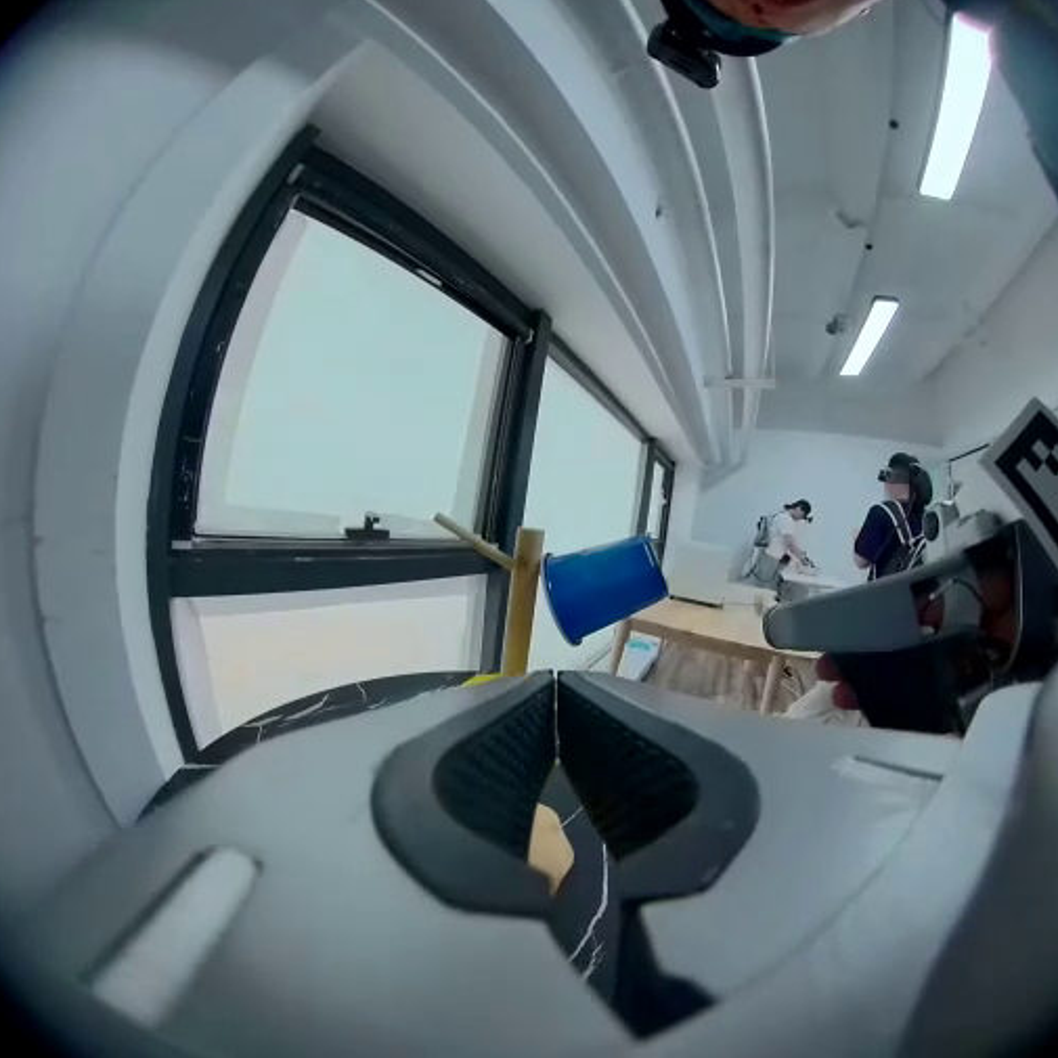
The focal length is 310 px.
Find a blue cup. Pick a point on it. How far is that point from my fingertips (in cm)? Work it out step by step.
Where the fingertips would meet: pixel (578, 662), depth ~ 11.0 cm
Blue cup: pixel (596, 587), depth ~ 20.3 cm
Ahead = object depth - fingertip depth = 20.3 - 11.0 = 9.3 cm
Right of the fingertips ~ 1.8 cm
Down from the fingertips ~ -0.7 cm
Distance = sqrt(ahead**2 + right**2 + down**2) = sqrt(9.3**2 + 1.8**2 + (-0.7)**2) = 9.5 cm
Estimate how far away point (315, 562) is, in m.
0.56
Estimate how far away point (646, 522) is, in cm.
263.0
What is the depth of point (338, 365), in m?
0.60
